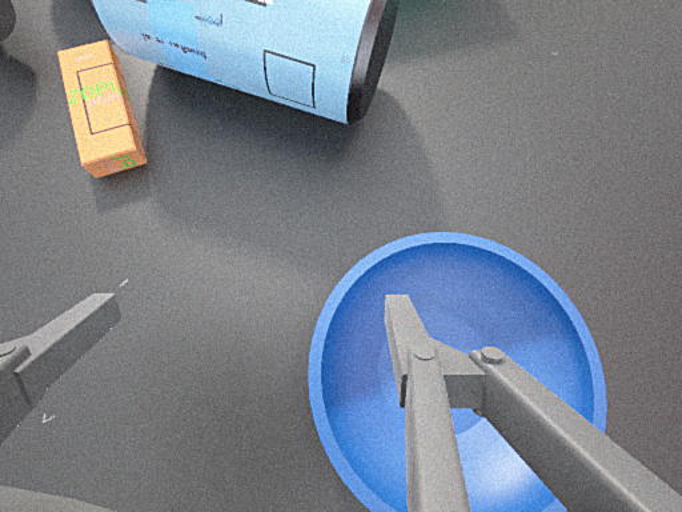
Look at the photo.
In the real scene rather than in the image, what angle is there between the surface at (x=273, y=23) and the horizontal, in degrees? About 48°
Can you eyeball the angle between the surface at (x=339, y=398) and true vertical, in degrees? About 43°
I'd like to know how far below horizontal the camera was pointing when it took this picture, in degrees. About 72°
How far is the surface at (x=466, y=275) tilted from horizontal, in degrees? About 43°
